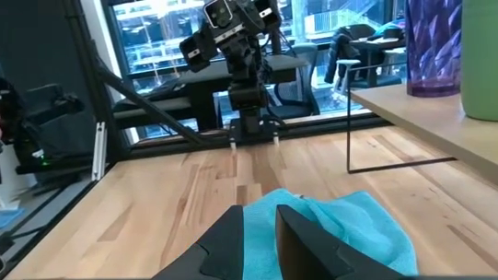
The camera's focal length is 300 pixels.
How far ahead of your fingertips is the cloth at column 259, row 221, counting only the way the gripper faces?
roughly 216 mm
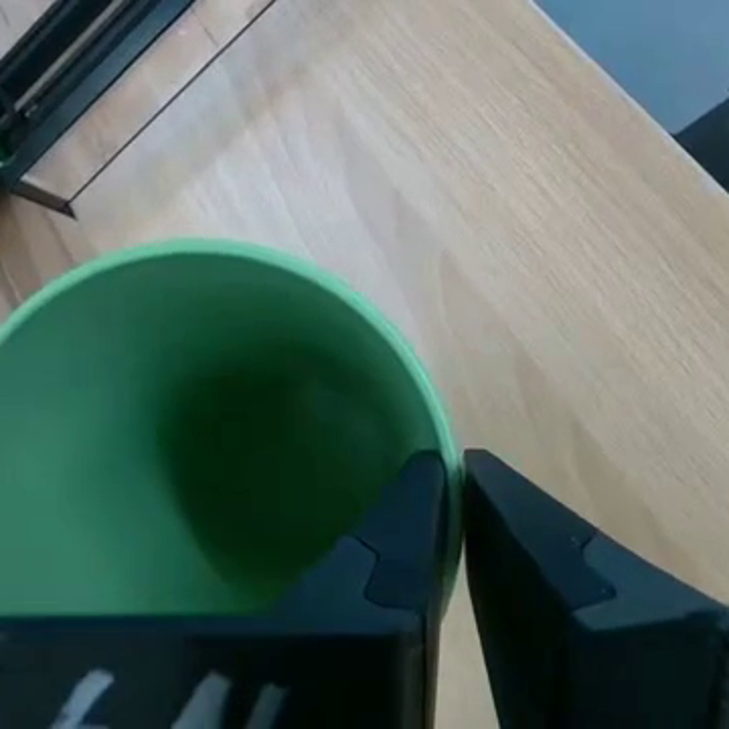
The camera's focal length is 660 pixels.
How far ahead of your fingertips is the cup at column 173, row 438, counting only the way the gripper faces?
roughly 40 mm
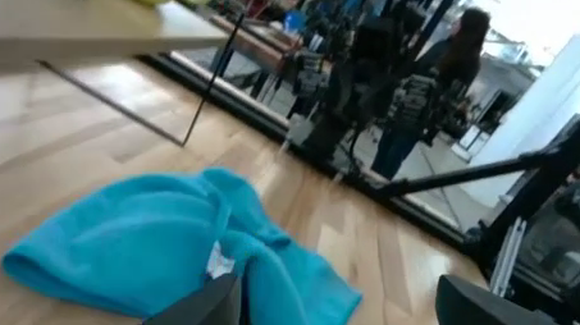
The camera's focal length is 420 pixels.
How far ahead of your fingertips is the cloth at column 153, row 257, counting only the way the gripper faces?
roughly 162 mm
